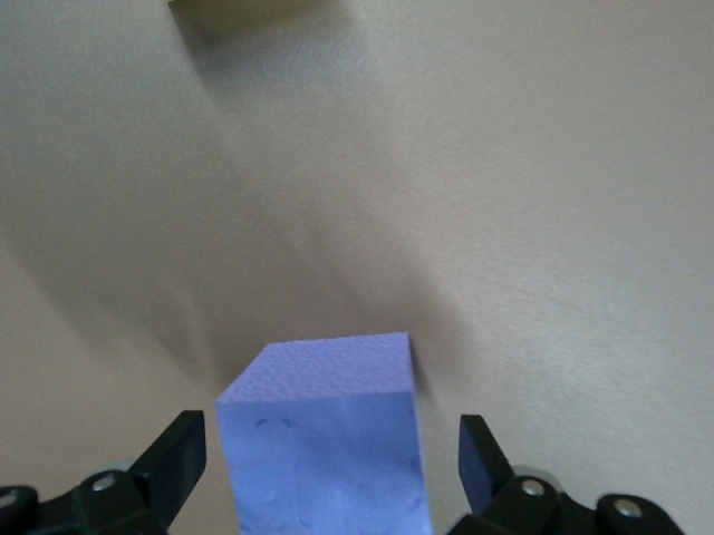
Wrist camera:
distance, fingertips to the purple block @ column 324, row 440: 48mm
